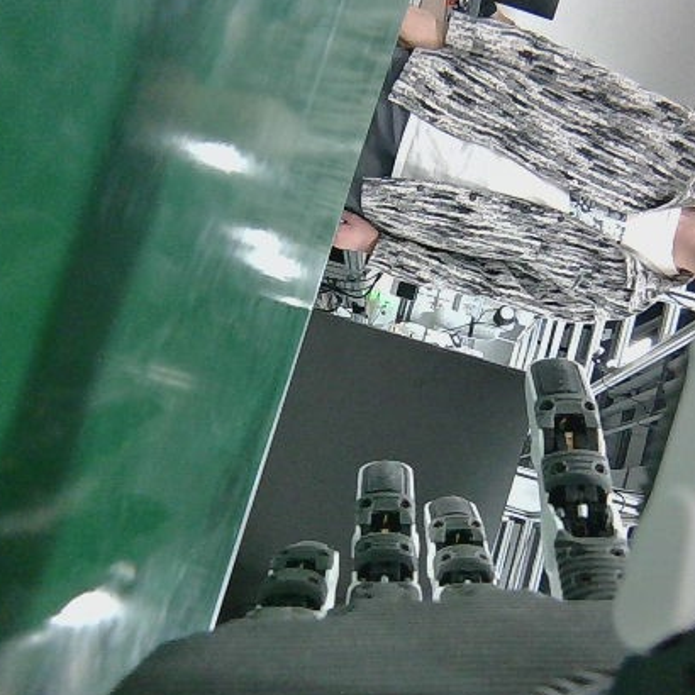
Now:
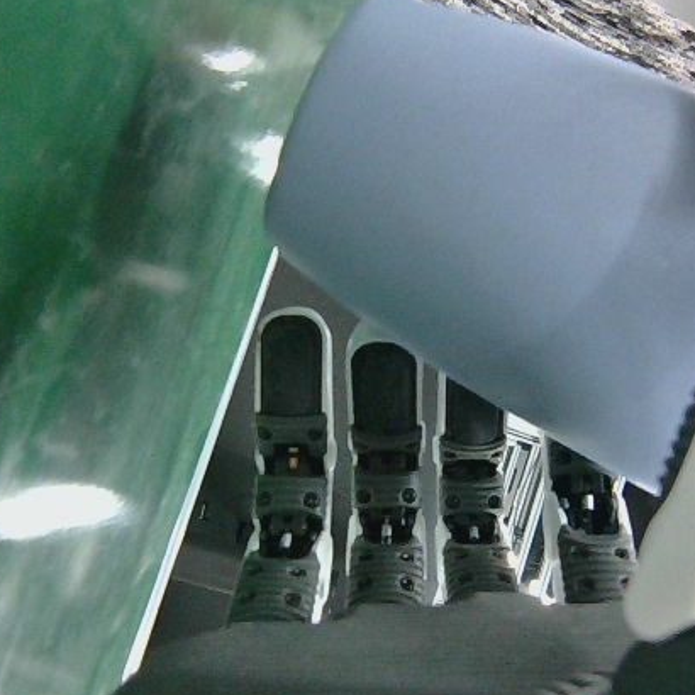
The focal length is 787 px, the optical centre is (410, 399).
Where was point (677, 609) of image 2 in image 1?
on the gripper
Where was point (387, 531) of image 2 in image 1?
hidden
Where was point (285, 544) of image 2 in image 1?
out of view
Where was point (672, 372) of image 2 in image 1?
out of view
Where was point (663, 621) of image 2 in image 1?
on the gripper
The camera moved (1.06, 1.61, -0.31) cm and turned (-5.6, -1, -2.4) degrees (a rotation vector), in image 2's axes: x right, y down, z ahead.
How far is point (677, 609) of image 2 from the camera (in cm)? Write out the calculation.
In image 1: it moves with the camera, so can't triangulate
Depth ≈ 7.1 cm
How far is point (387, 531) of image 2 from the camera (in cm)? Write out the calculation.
In image 1: hidden, so can't triangulate
Depth ≈ 19.5 cm
